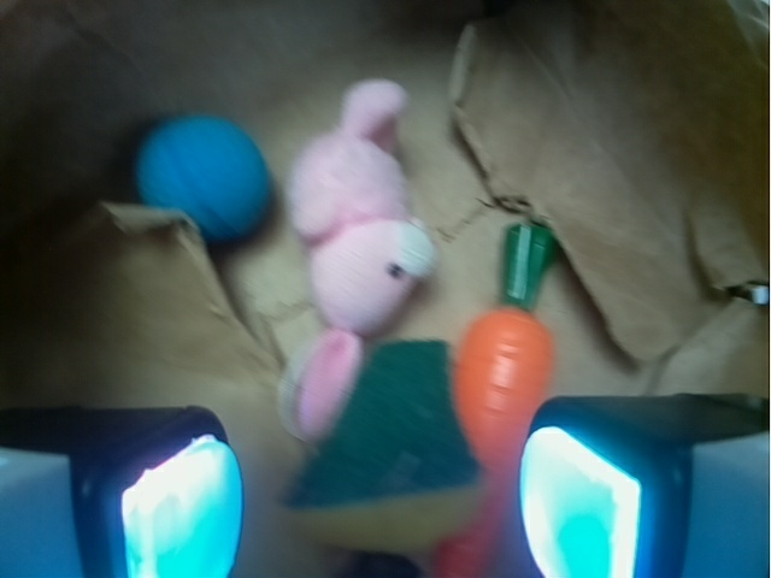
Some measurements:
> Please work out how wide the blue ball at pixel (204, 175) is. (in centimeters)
4.1 centimeters
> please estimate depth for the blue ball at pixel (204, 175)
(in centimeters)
11.3 centimeters
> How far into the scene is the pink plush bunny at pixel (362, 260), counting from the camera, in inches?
4.4 inches
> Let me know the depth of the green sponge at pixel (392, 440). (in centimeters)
9.3 centimeters
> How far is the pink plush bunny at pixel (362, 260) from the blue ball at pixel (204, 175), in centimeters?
5.2 centimeters
